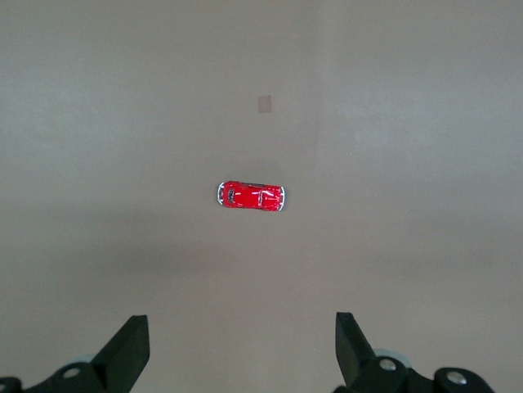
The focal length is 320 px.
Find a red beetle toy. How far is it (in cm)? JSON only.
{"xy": [252, 195], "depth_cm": 54.2}
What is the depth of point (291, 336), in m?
0.609
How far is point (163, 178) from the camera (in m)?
0.561
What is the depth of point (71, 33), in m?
0.524
